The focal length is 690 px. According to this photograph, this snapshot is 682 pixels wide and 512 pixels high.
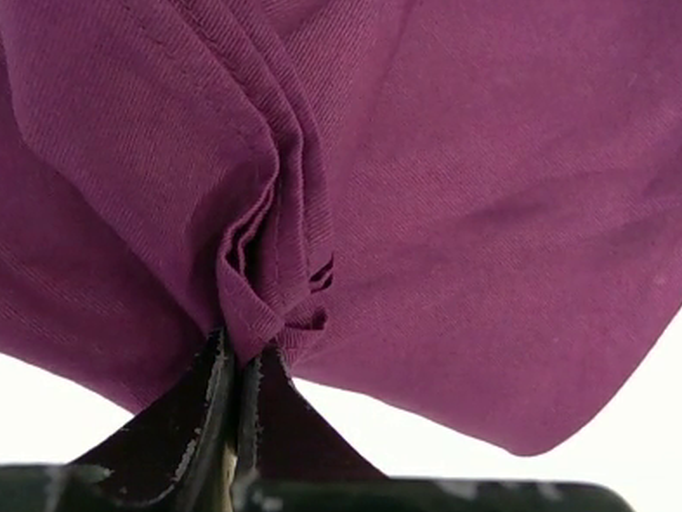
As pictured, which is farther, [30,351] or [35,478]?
[30,351]

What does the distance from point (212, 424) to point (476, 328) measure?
0.11 m

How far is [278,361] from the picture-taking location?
0.395ft

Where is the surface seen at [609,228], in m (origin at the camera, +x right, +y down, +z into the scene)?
(0.075, -0.008, 0.198)

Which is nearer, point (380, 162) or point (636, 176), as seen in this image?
point (380, 162)

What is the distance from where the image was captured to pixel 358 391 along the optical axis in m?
0.19

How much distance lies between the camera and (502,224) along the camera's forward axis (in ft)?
0.60

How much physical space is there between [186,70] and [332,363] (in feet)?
0.28

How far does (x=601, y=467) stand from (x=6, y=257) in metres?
0.28

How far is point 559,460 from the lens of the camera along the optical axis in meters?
0.30

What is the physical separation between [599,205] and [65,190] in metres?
0.14

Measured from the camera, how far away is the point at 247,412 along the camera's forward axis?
0.318 feet

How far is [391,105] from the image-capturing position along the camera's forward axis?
16.2 centimetres

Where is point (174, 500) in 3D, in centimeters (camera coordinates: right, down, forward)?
(-1.5, 2.2, 5.9)

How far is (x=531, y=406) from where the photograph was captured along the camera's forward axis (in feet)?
0.68

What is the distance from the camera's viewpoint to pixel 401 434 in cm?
26.0

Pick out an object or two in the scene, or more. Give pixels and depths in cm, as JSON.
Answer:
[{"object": "cloth", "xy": [415, 105], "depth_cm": 16.5}]

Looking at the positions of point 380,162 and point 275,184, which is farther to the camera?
point 380,162
